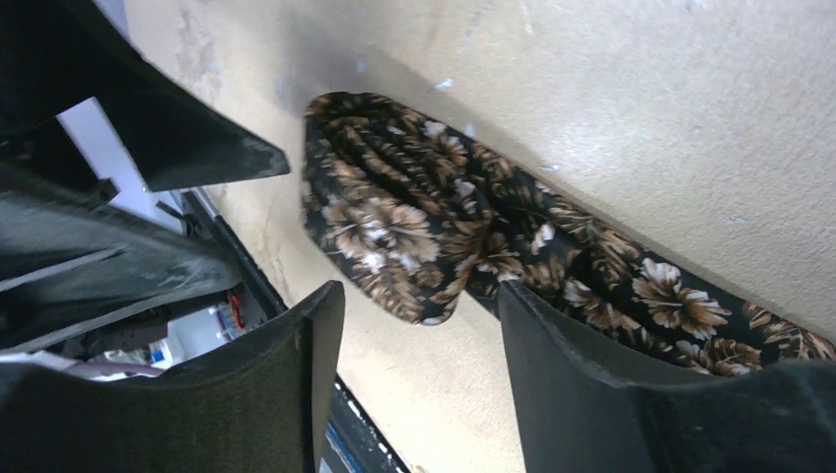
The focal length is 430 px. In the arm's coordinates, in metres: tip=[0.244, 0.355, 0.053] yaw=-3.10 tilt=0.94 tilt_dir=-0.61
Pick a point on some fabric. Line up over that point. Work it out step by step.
Fabric: pixel (434, 222)
Spot straight below the gripper: (425, 285)
Error right in the image ≈ 0.006 m
Error up in the image ≈ 0.025 m
Image right, in the arm's axes = (cos(yaw), sin(yaw)) = (cos(-3.10), sin(-3.10)) = (-0.999, -0.042)
Image up, in the arm's axes = (-sin(yaw), cos(yaw)) = (0.042, -0.999)
Move = error right × image right + error up × image up = 0.006 × (-0.999, -0.042) + 0.025 × (0.042, -0.999) = (-0.005, -0.025) m
New position = tip + move = (0.244, 0.355) + (-0.005, -0.025) = (0.239, 0.330) m
Distance to move = √((-0.005)² + (-0.025)²) = 0.025 m
Already lined up (within 0.02 m)? 0.025 ≥ 0.02, so no
